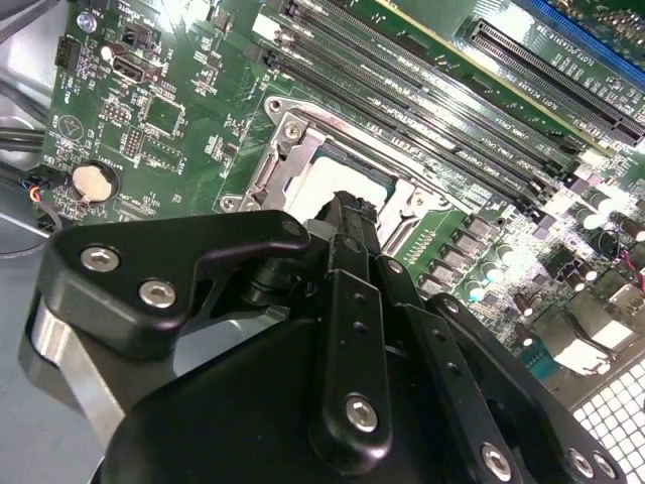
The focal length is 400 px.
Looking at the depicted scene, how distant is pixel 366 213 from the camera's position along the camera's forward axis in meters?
0.151

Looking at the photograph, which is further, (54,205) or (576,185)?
(54,205)

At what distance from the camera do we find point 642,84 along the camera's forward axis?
165 millimetres

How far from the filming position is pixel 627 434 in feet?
0.604

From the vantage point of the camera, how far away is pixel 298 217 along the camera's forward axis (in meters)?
0.200

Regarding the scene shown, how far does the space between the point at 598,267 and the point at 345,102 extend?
0.159 metres

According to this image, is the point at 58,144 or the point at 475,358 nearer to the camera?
the point at 475,358

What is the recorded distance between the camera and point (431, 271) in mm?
213

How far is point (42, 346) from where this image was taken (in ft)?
0.235

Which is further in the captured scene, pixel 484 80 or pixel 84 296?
pixel 484 80

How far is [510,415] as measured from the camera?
0.094 m

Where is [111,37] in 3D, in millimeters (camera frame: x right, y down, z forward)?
(-92, -89, 174)

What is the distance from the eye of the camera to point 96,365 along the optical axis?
2.52 inches

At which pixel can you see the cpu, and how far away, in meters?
(325, 184), 0.191 meters

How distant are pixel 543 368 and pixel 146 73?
10.32 inches

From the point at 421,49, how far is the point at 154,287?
0.486 ft

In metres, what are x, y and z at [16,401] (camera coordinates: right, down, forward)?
(-0.114, 0.061, 0.149)

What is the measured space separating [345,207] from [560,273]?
13.1 centimetres
